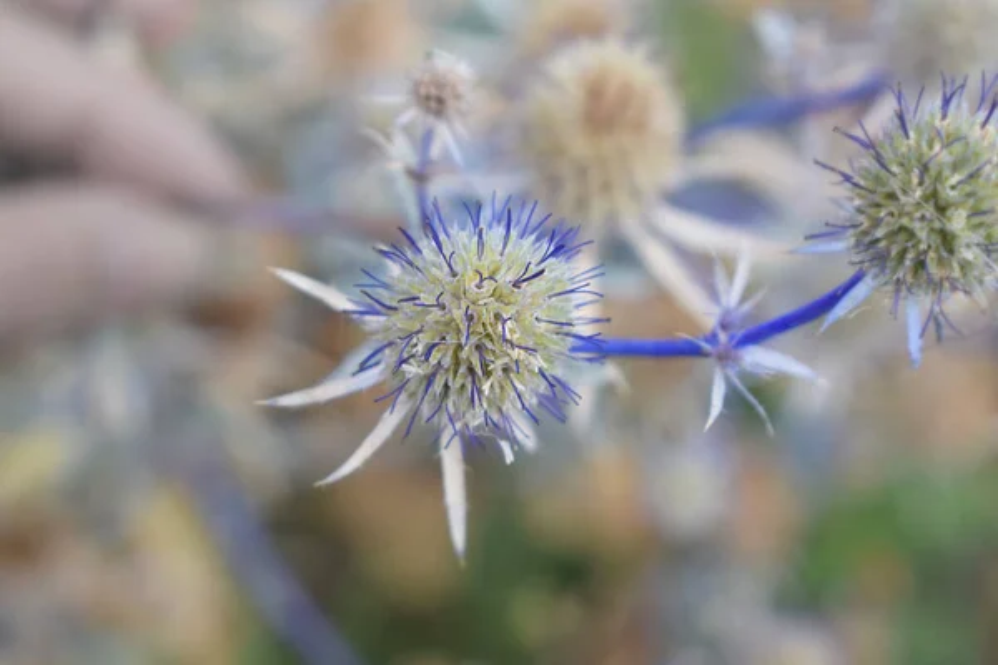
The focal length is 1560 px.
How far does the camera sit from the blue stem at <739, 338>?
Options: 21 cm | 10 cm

10 cm

